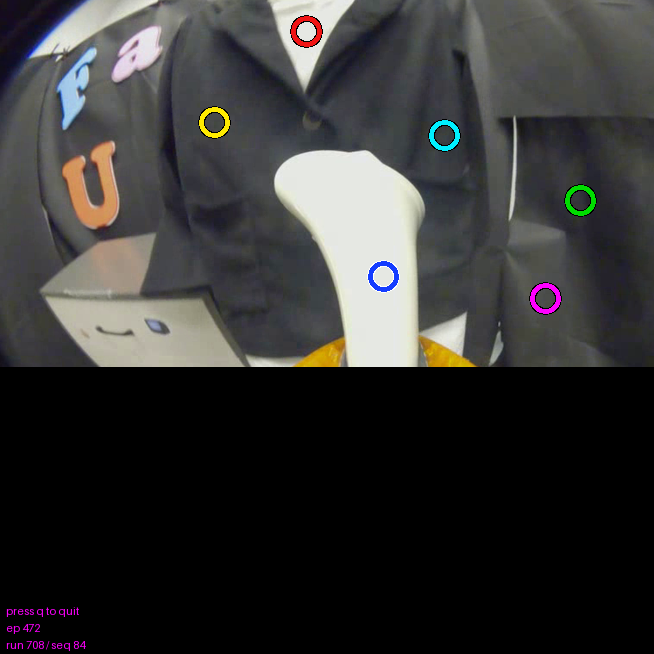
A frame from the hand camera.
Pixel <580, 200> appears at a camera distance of 52.6 cm.
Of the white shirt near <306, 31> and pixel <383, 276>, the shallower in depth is pixel <383, 276>.
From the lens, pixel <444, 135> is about 31.7 cm away.
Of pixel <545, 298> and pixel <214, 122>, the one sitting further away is pixel <545, 298>.
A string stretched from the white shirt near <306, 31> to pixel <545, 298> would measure 104.6 cm.
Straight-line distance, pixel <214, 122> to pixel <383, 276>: 27.4 cm.
